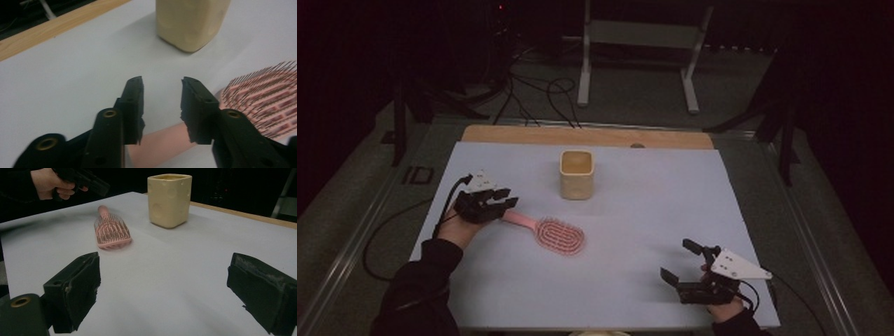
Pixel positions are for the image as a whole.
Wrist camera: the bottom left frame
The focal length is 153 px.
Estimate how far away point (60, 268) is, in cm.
26.2
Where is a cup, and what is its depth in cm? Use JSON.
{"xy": [170, 199], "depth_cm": 32.1}
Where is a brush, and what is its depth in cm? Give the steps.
Location: (110, 231)
Endpoints: (95, 229), (124, 223)
Size in the image = √((124 - 95)² + (229 - 223)²) = 30 px
True size ≈ 7.0 cm
Depth = focal length · true size / size in the image = 153 · 7.0 / 30 = 35.7 cm
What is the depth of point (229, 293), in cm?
20.0
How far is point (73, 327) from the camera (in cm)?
6.7
